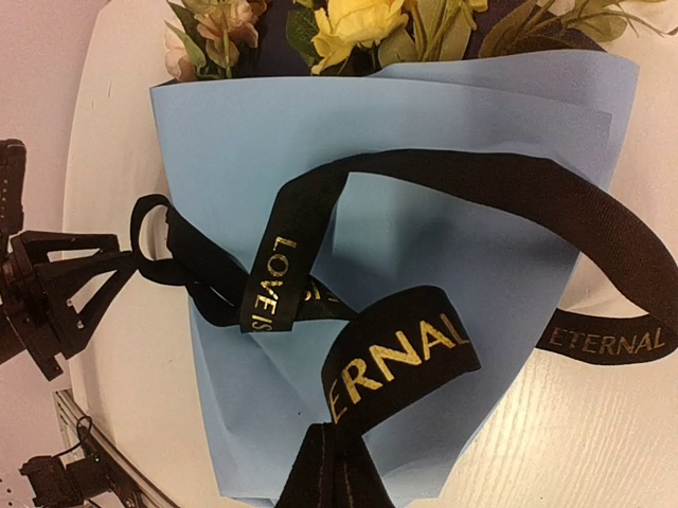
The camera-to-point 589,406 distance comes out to 14.5 centimeters.
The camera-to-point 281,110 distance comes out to 17.2 centimeters.
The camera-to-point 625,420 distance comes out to 13.3 centimeters.
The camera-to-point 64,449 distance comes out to 52.3 centimeters.
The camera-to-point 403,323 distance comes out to 8.8 centimeters.
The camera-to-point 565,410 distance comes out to 15.2 centimeters.
